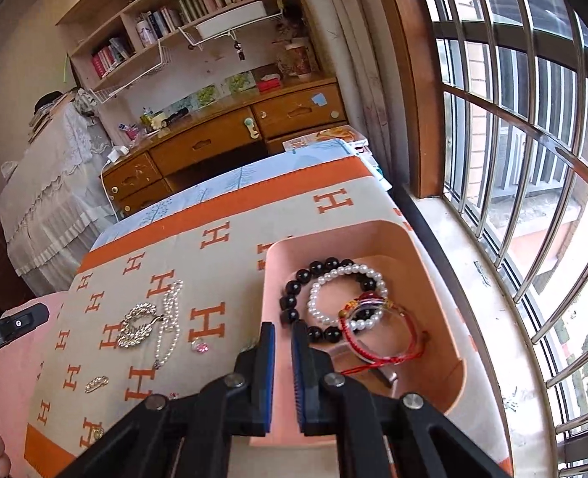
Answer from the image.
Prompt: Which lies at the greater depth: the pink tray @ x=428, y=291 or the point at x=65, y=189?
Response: the point at x=65, y=189

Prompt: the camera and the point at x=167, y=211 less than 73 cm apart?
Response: yes

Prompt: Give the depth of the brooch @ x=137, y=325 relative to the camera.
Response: 27.6 cm

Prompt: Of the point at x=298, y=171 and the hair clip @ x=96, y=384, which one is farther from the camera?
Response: the point at x=298, y=171

